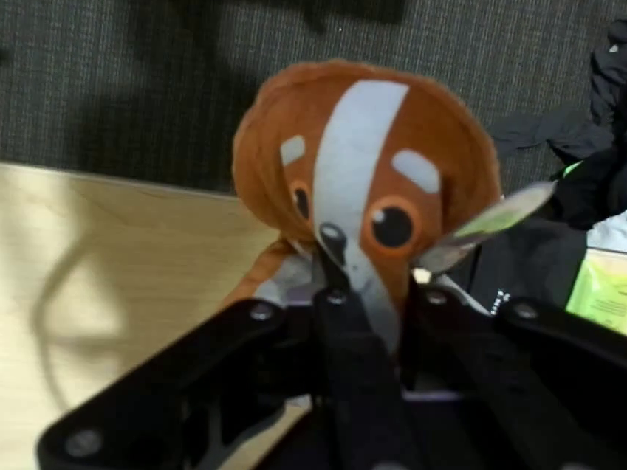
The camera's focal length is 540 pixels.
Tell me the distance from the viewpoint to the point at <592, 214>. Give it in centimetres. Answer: 111.1 cm.
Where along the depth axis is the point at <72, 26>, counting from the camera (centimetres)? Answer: 102.1 cm.
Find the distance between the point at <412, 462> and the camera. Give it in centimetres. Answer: 7.4 cm.
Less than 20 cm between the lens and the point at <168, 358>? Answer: Yes.
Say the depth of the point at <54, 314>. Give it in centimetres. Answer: 35.9 cm.
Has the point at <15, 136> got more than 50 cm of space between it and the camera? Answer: Yes.
